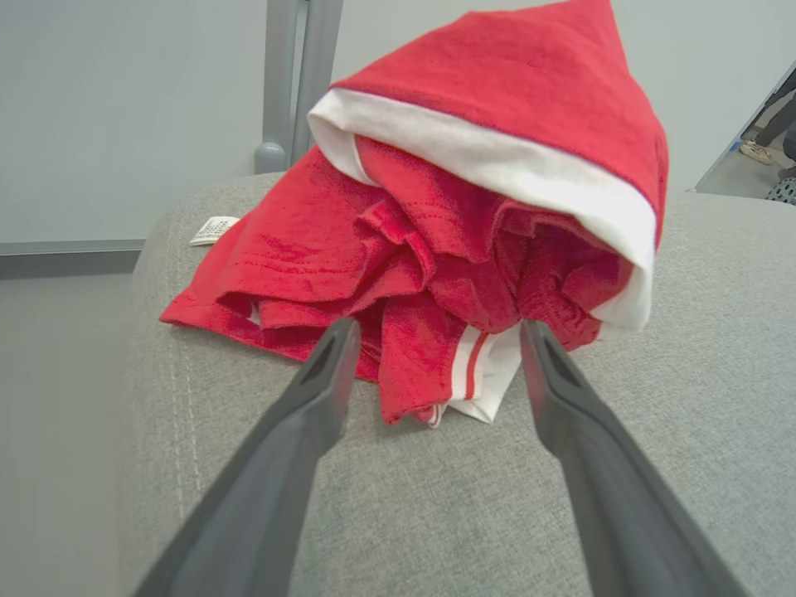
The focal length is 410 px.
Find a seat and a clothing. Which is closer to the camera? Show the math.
Seat: at (764, 374), depth ≈ 26.2 cm
Clothing: at (474, 249), depth ≈ 14.1 cm
Compare the depths: 14.1 < 26.2
Closer to the camera: clothing
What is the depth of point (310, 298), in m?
0.17
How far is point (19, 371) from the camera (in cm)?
45.9
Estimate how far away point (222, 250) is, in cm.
21.2
